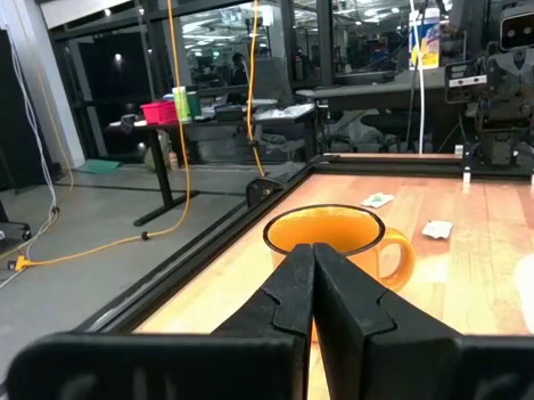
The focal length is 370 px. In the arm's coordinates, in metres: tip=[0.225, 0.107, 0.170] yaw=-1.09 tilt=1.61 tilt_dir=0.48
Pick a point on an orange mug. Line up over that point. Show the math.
Orange mug: at (345, 227)
Spot straight below the gripper: below the image
Gap right in the image ≈ 0.052 m
Gap up in the image ≈ 0.258 m
Image right, in the arm's axes = (cos(yaw), sin(yaw)) = (cos(-1.09), sin(-1.09)) = (0.462, -0.887)
Image up, in the arm's axes = (-sin(yaw), cos(yaw)) = (0.887, 0.462)
Move = gap right × image right + gap up × image up = 0.052 × (0.462, -0.887) + 0.258 × (0.887, 0.462) = (0.253, 0.073) m
Goal = tip + move = (0.225, 0.107) + (0.253, 0.073) = (0.478, 0.180) m
Length of the move = √(0.253² + 0.073²) = 0.263 m
Lined up already (within 0.02 m)? 0.263 ≥ 0.02, so no
